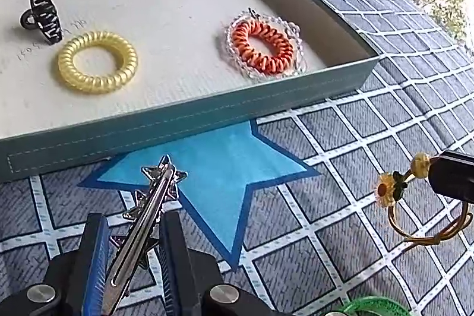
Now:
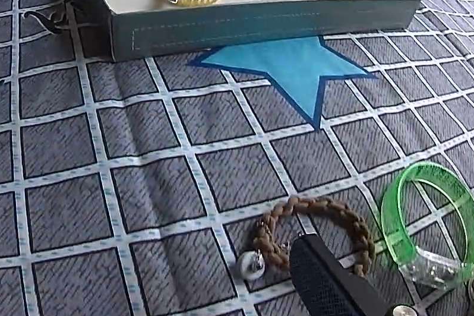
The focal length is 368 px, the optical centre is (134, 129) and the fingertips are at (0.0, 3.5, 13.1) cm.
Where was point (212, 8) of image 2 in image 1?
[106, 119]
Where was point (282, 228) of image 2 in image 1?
out of view
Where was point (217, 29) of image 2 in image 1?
[115, 140]
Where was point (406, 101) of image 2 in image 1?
[352, 202]
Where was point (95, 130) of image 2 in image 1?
out of view
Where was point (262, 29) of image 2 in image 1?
[176, 131]
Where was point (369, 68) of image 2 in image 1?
[311, 160]
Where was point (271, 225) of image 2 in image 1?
out of view
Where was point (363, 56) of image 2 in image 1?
[305, 142]
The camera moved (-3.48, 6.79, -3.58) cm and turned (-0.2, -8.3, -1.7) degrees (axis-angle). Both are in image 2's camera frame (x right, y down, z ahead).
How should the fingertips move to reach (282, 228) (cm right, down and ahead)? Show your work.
Same point in image 1: out of view, so can't triangulate
Depth by eye ≈ 15.5 cm
Right of the camera ≈ 6.8 cm
Down from the camera ≈ 4.6 cm
From the fingertips = (right, down, depth) - fingertips = (6.8, 4.6, 15.5) - (0.0, 3.5, 13.1) = (6.8, 1.1, 2.4) cm
Between the fingers? no
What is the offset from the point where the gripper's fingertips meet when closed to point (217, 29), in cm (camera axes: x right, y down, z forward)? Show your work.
Same point in image 1: (115, 140)
Lens distortion: small
With the camera's turn undone = (115, 140) rotated by (0.2, 8.3, 1.7) degrees = (168, 139)
Parallax in y = 139 - 29 = 110 px
Pixels from centre = 139 - 129 = 10 px
Depth = (focal length · move down - pixels from centre · move ahead) / parallax = (368 · 6.79 - 10 · (-3.58)) / 110 = (2498.72 - (-35.8)) / 110 = 2534.52 / 110 = 23.0 cm
Right of the camera ≈ 5.5 cm
Down from the camera ≈ -6.5 cm
From the fingertips = (right, down, depth) - fingertips = (5.5, -6.5, 23.0) - (0.0, 3.5, 13.1) = (5.5, -10.0, 9.9) cm
Between the fingers? no
